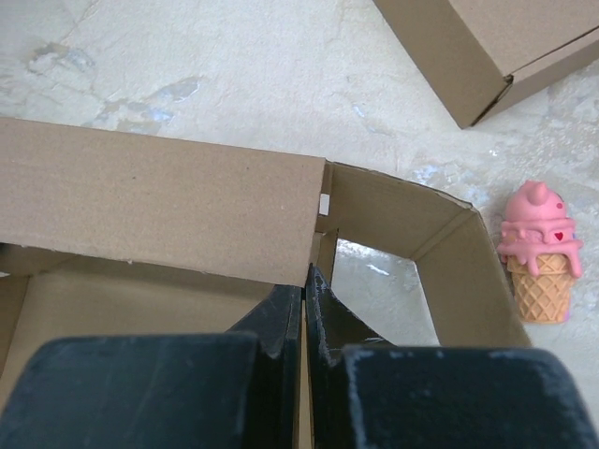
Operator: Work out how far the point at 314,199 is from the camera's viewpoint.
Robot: 5.1 inches
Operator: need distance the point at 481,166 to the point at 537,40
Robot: 2.8 inches
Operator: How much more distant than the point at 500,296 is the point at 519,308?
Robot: 1.8 inches
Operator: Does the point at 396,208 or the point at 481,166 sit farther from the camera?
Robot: The point at 481,166
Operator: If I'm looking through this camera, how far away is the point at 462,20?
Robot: 7.2 inches
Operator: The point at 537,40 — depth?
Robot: 7.0 inches
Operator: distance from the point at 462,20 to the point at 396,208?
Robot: 4.0 inches
